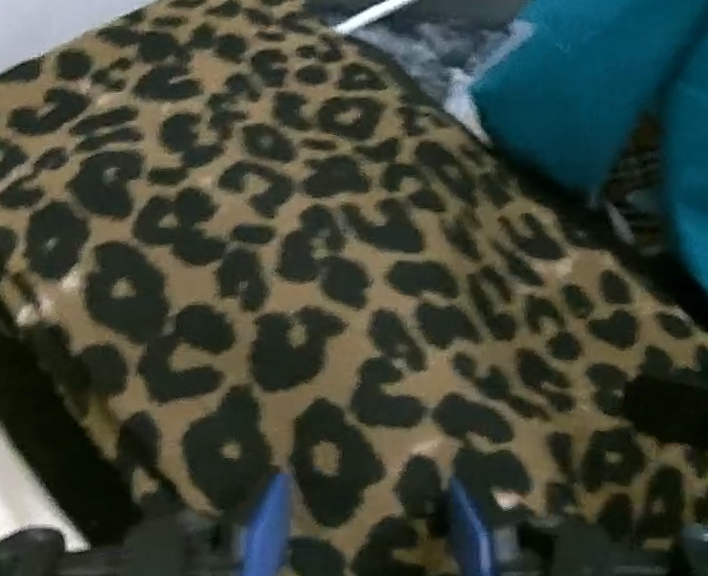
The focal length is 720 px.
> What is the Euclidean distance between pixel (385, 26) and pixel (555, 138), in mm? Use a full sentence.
The real-world distance between pixel (385, 26) and pixel (555, 138) is approximately 283 millimeters.
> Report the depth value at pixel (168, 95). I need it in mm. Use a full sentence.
Along the camera's viewing axis, pixel (168, 95) is 253 millimeters out.
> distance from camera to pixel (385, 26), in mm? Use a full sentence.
Pixel (385, 26) is at a depth of 570 millimeters.
